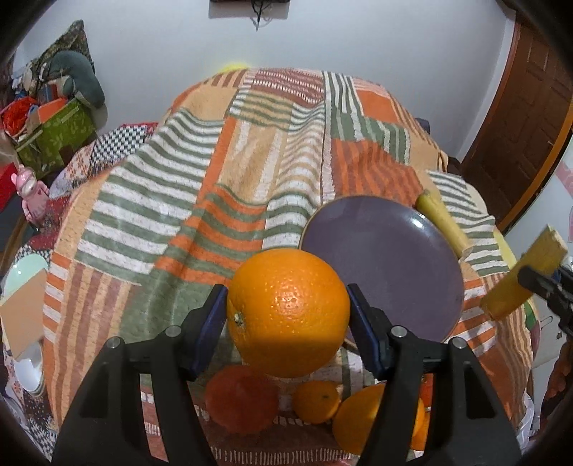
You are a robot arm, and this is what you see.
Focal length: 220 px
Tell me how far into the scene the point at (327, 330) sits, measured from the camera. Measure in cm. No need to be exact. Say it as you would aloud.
Nine centimetres

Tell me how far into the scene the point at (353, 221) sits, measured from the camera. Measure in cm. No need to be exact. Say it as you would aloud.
Twenty-four centimetres

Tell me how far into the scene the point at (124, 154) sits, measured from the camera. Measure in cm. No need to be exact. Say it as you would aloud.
Fifty-four centimetres

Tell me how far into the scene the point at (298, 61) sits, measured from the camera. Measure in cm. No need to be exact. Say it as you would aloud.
Ninety-eight centimetres

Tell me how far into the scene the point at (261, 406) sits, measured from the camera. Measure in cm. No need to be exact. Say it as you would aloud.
Ten centimetres

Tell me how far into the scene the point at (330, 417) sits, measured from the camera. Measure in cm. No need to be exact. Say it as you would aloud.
Eleven centimetres

